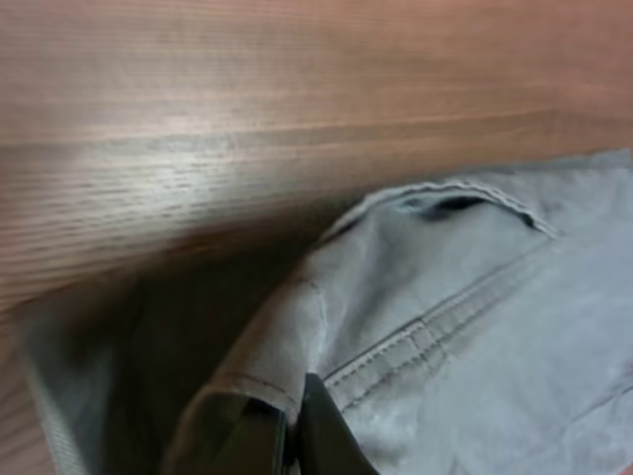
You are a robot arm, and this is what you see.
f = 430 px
please estimate depth for pixel (376,449)
Report lengths in meters. Leave out the unit.
0.284
Which of pixel (397,177) and pixel (4,132) is the camera farther from?
pixel (397,177)
Of pixel (223,219) and pixel (34,177), which lies nearer to the camera?
pixel (34,177)
Of pixel (356,106) and pixel (58,242), which one is farther from the camera?
pixel (356,106)
Any idea how far pixel (34,177) is from pixel (356,106)? Report lengths in meters. Leave out the unit.
0.190
What distance is there between pixel (397,177) and pixel (4,132)? Report lengths in meters. Leave out the unit.
0.230
